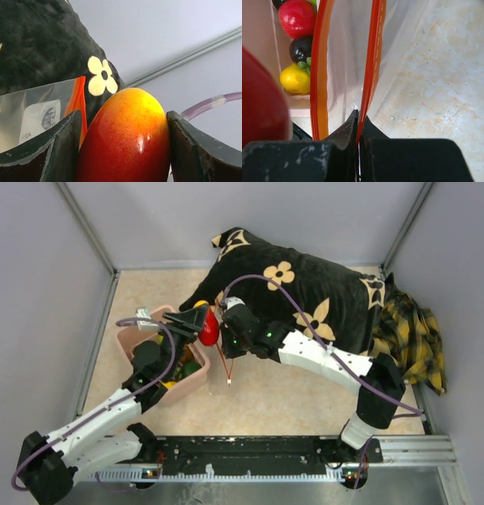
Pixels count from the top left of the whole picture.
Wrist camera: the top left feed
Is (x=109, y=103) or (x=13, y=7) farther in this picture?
(x=13, y=7)

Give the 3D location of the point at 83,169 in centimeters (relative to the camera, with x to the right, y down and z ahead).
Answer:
(-1.9, 4.0, 11.0)

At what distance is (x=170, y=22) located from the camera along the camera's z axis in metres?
0.757

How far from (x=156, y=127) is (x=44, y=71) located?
0.294 metres

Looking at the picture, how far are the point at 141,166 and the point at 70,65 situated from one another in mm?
317

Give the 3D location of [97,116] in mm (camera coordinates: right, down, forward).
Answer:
(-14, 15, 125)

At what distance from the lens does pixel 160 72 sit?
96.3cm

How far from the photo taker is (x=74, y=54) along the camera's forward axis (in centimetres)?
40.1

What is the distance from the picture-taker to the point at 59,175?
0.298 ft

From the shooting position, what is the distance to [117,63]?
2.881ft

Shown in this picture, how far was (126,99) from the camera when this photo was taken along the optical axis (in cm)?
12.8

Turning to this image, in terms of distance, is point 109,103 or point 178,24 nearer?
point 109,103

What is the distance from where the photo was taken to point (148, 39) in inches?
31.83

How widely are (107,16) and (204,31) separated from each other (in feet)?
1.354

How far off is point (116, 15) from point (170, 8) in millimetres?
185

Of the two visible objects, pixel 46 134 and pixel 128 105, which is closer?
pixel 46 134

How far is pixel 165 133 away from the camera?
0.393 ft
